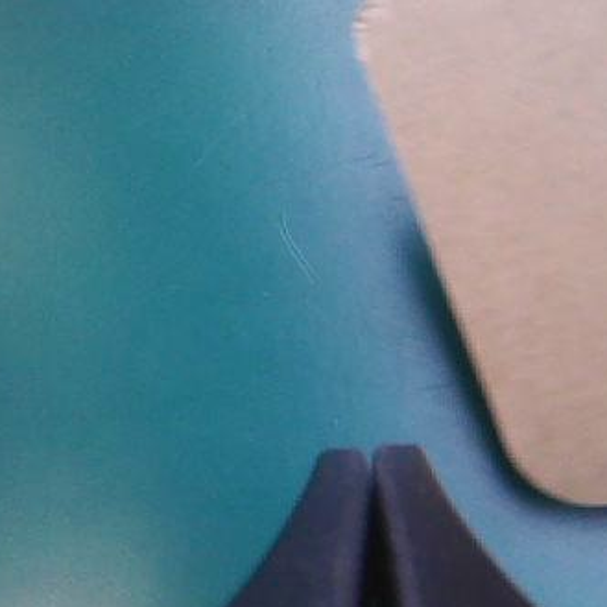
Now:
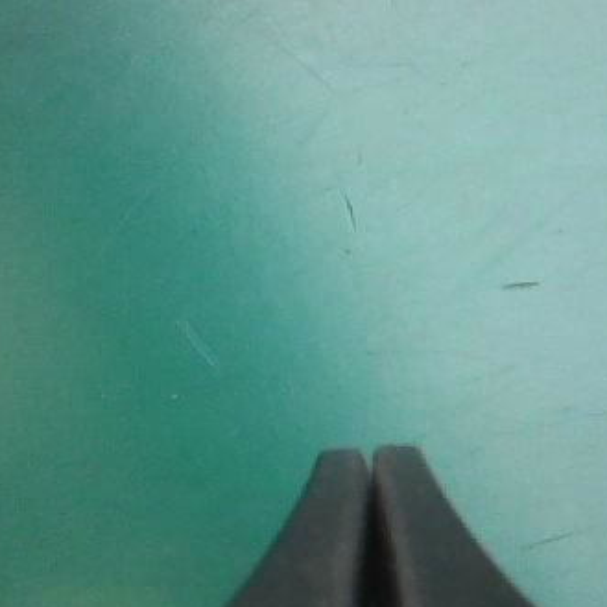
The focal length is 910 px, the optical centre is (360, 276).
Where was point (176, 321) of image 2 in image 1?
[276, 225]
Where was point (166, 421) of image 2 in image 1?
[256, 318]
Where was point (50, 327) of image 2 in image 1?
[154, 210]
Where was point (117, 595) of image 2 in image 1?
[189, 469]
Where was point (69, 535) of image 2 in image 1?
[150, 408]
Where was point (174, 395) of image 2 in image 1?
[265, 295]
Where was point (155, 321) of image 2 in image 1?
[256, 222]
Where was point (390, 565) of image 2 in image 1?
on the gripper
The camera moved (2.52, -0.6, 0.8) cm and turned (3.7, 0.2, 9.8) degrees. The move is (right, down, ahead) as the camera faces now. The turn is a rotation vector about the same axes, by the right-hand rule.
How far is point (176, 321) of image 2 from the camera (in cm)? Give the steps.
Same point in image 1: (276, 225)
Lens distortion: small
Corrected for the turn = (276, 225) rotated by (-3.7, -0.2, -9.8) degrees = (270, 299)
Shift in x = 270 - 176 = 94 px
Pixels from centre = 270 - 360 = -90 px
Depth = (focal length * move right - pixels from centre * move ahead) / shift = (910 * 2.52 - (-90) * 0.8) / 94 = (2293.2 - (-72)) / 94 = 2365.2 / 94 = 25.2 cm
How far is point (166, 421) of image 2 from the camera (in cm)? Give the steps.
Same point in image 1: (256, 318)
Lens distortion: small
Corrected for the turn = (256, 318) rotated by (-3.7, -0.2, -9.8) degrees = (266, 394)
Shift in x = 266 - 166 = 100 px
Pixels from centre = 266 - 360 = -94 px
Depth = (focal length * move right - pixels from centre * move ahead) / shift = (910 * 2.52 - (-94) * 0.8) / 100 = (2293.2 - (-75.2)) / 100 = 2368.4 / 100 = 23.7 cm
